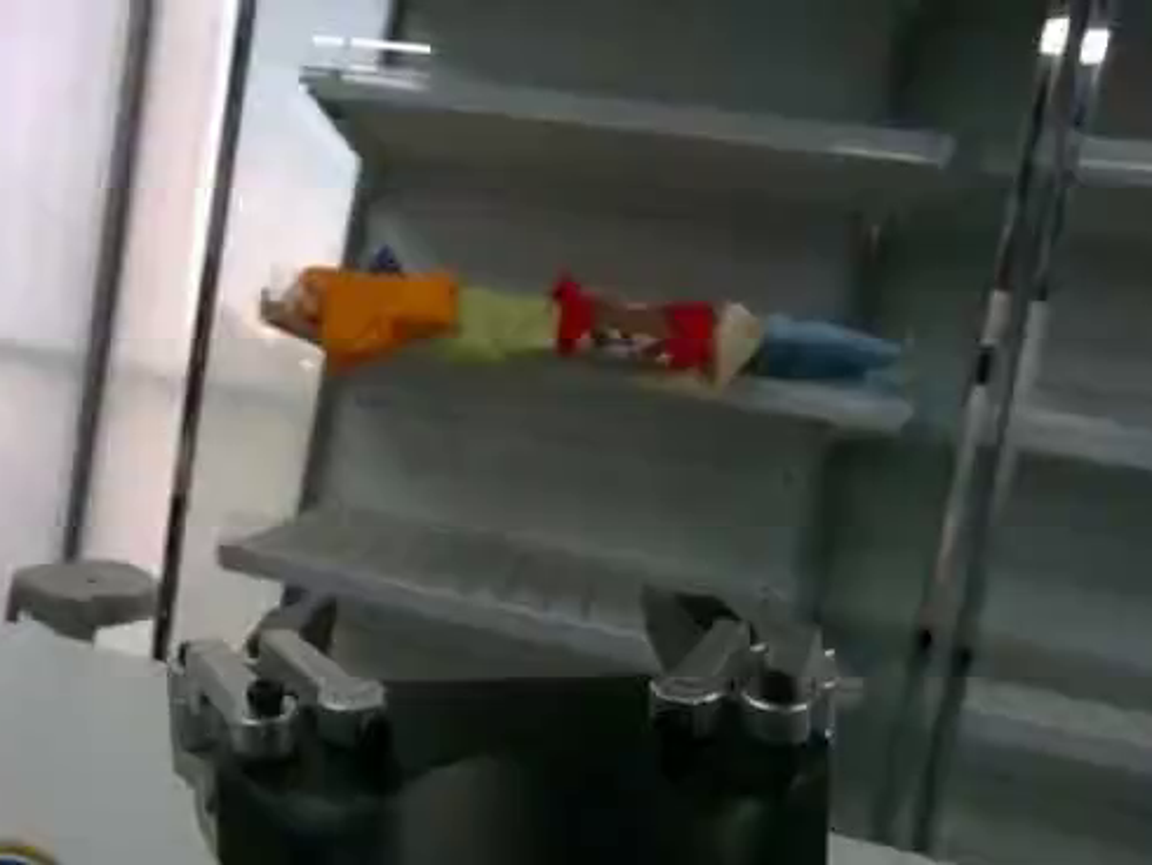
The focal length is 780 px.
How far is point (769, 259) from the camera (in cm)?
135.0
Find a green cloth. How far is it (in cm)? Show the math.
Pixel: (506, 323)
Endpoints: (457, 322), (555, 333)
Size in pixels = √((555 - 457)² + (333 - 322)²) = 99 px
Real size ≈ 13.5 cm
Distance = focal length · real size / size in pixels = 780 · 13.5 / 99 = 106.4 cm
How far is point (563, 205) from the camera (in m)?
1.41
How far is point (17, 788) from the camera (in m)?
0.39
